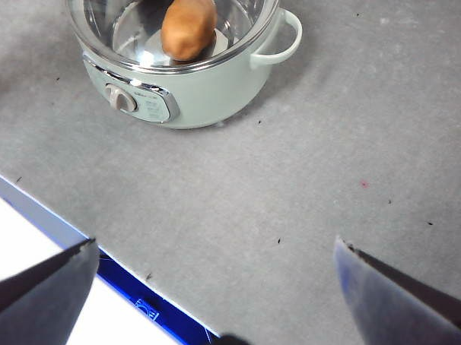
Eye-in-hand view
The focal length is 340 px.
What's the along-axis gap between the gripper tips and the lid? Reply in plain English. 39.0 centimetres in the pointing direction.
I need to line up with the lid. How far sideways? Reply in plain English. Probably 13.7 centimetres to the left.
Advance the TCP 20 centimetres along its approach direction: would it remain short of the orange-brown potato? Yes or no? Yes.
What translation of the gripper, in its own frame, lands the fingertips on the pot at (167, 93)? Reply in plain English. Move 5.9 centimetres to the left, 2.8 centimetres up and 26.3 centimetres forward.
